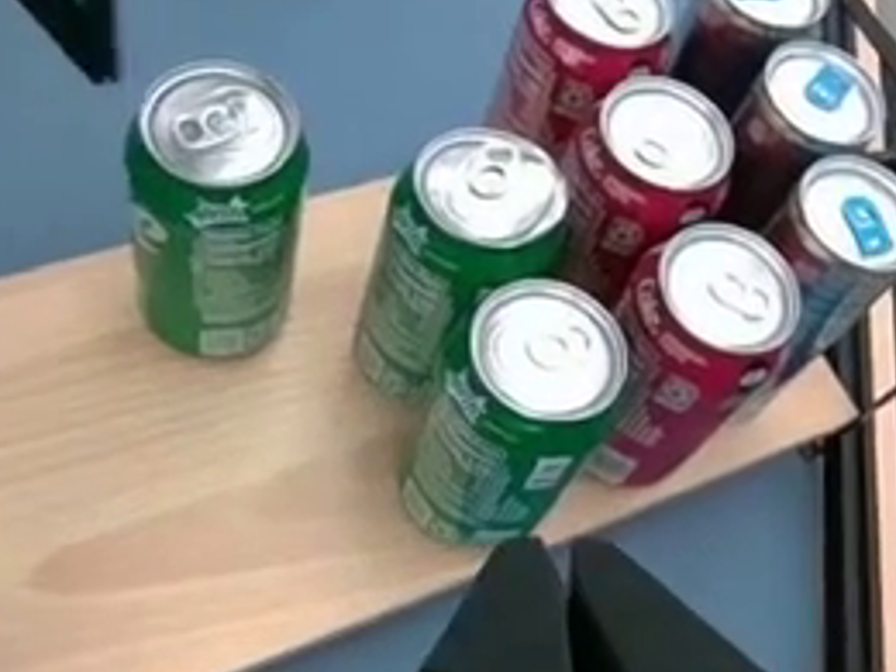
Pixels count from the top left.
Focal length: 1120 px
- the green can located at column 218, row 211 - width: 6.0 cm.
- the green can located at column 218, row 211 range from camera: 38.4 cm.
